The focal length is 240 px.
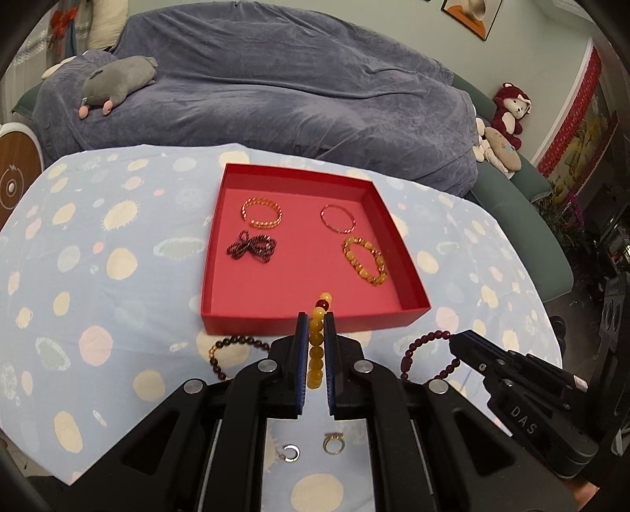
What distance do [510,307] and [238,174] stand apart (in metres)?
0.57

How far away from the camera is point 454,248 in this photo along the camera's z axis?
1.407ft

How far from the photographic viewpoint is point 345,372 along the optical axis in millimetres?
78

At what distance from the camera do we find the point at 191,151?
403 millimetres

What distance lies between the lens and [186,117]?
26.17 inches

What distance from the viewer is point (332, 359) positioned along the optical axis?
8.2 cm

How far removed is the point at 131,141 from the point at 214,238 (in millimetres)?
787

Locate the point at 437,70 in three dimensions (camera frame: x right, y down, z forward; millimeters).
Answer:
(846, -1284, 1150)

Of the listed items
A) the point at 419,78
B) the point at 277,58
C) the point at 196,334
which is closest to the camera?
the point at 196,334

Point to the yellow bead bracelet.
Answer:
[316, 343]

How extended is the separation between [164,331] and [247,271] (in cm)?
11.9

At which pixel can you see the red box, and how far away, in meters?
(410,272), 0.292 meters

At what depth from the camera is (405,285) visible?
299 mm

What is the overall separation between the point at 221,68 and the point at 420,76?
1.15 metres

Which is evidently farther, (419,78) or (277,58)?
(419,78)

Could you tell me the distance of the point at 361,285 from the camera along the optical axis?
307 millimetres

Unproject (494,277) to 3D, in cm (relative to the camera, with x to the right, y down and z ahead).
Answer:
(38.2, 4.6, 41.4)

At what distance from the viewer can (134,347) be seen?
180mm

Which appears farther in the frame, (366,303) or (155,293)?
(366,303)
